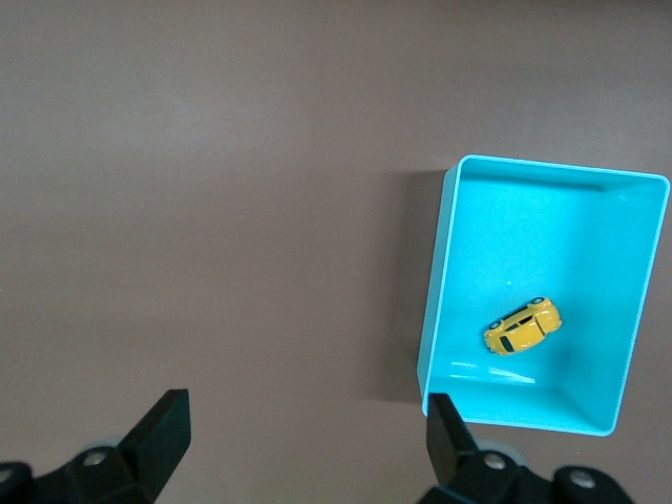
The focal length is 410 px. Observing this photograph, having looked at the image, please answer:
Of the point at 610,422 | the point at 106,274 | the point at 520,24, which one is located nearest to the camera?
the point at 610,422

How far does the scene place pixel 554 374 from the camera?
0.587 metres

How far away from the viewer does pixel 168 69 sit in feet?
1.762

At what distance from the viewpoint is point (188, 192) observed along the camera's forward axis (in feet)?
1.840

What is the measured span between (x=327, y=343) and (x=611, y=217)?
41.8cm

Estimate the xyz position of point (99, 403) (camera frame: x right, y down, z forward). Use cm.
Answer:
(-36.3, 22.7, 61.0)

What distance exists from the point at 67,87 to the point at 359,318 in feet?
1.669

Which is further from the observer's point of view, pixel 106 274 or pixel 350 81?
pixel 106 274

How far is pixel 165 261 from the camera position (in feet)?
1.889

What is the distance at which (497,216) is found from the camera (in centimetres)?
55.7

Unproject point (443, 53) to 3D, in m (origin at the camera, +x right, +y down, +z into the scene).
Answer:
(0.137, -0.263, 0.528)

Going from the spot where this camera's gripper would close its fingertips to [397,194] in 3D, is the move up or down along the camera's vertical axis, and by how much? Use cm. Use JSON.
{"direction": "up", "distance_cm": 14.0}

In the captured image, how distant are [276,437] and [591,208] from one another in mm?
559

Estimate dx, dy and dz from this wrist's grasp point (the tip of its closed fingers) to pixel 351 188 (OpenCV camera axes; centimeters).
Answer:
(2.8, -14.9, 39.2)

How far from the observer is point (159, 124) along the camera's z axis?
54.8 centimetres

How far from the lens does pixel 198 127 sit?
54.8 centimetres

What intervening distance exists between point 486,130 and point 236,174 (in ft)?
1.124

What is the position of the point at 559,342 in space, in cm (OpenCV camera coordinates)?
(31.7, 12.8, 58.0)

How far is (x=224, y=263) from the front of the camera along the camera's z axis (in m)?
0.575

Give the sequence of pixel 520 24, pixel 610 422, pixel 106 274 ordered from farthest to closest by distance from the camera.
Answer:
pixel 106 274, pixel 520 24, pixel 610 422

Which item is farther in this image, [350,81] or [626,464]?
[626,464]

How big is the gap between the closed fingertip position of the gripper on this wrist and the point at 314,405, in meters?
0.472

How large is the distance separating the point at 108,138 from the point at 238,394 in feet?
1.335

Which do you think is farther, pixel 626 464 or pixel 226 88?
pixel 626 464

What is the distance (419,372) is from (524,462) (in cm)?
24.3

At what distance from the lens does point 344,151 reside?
1.802 ft

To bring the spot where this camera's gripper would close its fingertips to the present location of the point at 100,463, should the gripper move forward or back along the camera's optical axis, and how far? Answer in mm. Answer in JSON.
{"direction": "back", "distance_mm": 60}
